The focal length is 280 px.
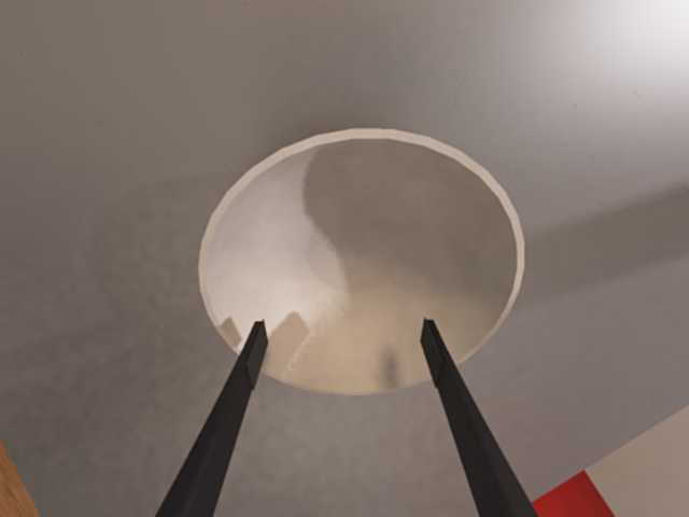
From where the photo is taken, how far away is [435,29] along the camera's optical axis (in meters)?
0.119

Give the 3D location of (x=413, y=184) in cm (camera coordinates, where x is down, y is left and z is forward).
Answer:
(-3.6, -3.4, 13.6)

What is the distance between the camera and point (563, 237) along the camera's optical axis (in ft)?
0.566

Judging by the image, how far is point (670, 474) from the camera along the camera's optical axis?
1.028 m

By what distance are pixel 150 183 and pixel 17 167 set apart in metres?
0.064

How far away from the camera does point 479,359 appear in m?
0.229

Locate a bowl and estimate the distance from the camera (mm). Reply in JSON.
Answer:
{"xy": [361, 259], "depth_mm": 171}

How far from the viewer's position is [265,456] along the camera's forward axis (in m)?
0.299

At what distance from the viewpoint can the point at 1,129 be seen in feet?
0.436

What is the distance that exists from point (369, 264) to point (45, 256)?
0.198 metres

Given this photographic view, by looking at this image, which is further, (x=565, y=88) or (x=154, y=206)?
(x=154, y=206)

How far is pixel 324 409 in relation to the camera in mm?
259

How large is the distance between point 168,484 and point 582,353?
45.7 cm

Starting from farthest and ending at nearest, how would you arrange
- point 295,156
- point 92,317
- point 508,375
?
point 508,375
point 92,317
point 295,156

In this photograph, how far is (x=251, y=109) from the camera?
13.2 cm

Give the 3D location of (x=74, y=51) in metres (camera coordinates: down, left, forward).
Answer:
(-0.089, 0.116, 0.118)

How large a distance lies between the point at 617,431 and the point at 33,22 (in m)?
0.537

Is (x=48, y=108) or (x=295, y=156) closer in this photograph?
(x=295, y=156)
